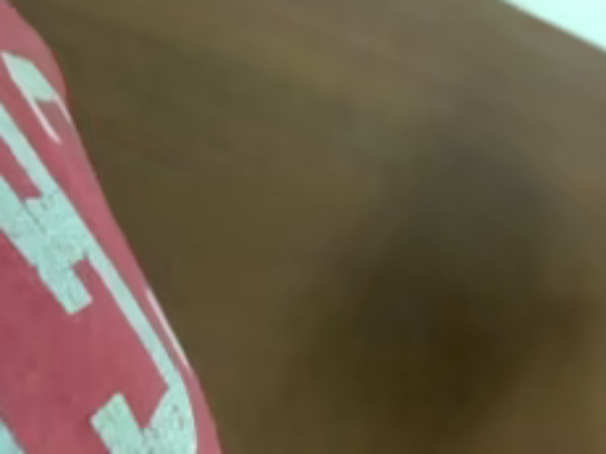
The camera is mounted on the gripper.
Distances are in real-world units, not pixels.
How far is the point at [224, 434] from the point at [588, 182]? The estimated distance from the point at [588, 182] to the point at [224, 434] is 0.417m.
In three-dimensional space, how far apart are the point at [174, 48] and the point at [591, 297]? distance from the point at [174, 48] to the point at [591, 297] is roughly 0.351m
The point at [591, 297] closer than the point at [463, 373]? No
